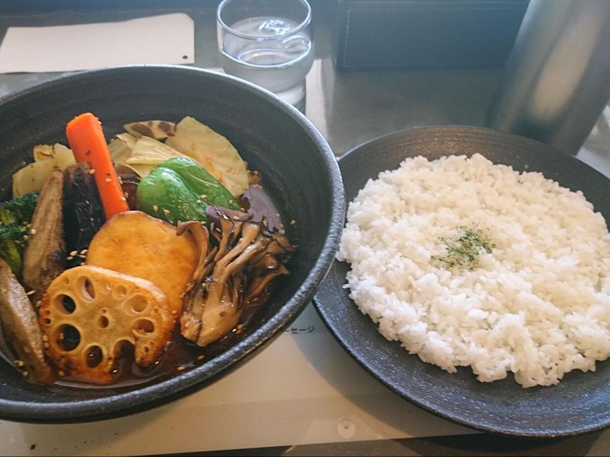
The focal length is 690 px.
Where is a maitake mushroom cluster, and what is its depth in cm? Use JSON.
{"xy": [230, 272], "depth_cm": 37.5}
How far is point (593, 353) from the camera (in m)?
0.415
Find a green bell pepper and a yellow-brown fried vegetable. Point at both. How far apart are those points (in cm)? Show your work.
Green bell pepper: at (182, 191), depth: about 39.6 cm
Yellow-brown fried vegetable: at (147, 252), depth: about 37.2 cm
Difference across the image: about 3.7 cm
Depth difference = 39.6 - 37.2 = 2.4 cm
Distance = sqrt(difference across the image^2 + depth difference^2) = sqrt(3.7^2 + 2.4^2) = 4.4 cm
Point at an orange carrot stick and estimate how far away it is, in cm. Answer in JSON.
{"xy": [97, 160], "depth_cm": 39.9}
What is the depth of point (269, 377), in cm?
42.5
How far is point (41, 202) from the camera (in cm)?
39.2
